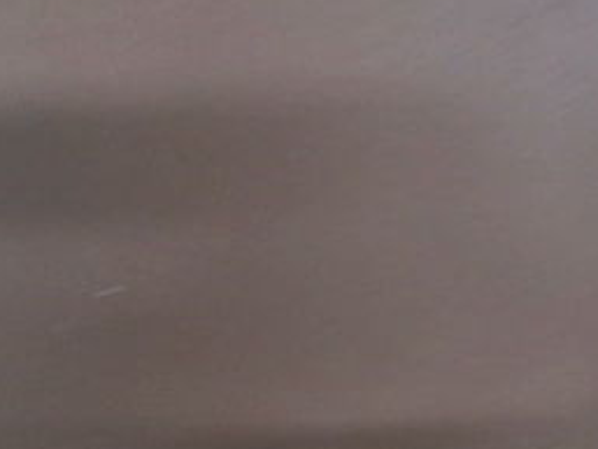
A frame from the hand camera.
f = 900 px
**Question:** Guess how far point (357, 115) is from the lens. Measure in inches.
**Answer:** 9 inches.

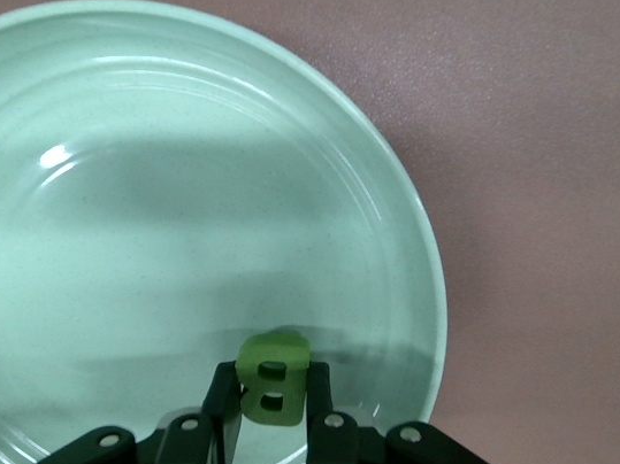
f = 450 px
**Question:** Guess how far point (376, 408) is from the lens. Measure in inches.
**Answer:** 6 inches.

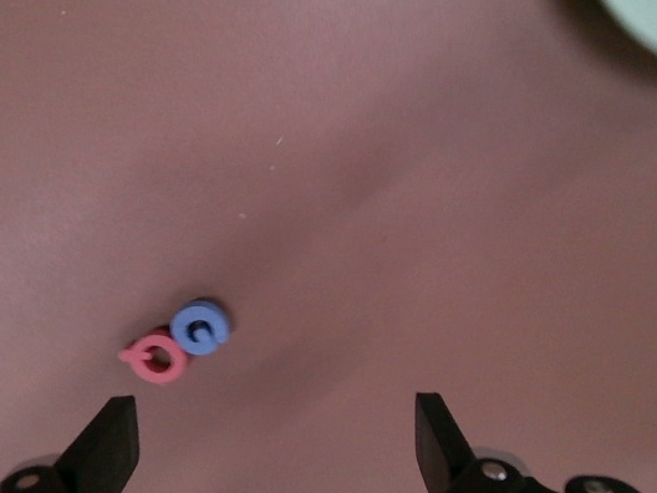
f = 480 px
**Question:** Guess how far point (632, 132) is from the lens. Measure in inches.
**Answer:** 11 inches.

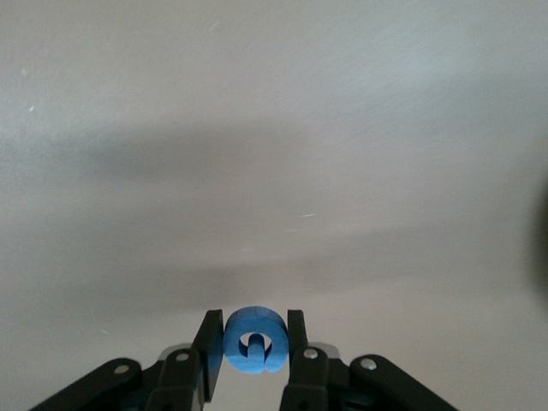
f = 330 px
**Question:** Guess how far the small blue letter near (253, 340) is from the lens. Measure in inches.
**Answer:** 6 inches.

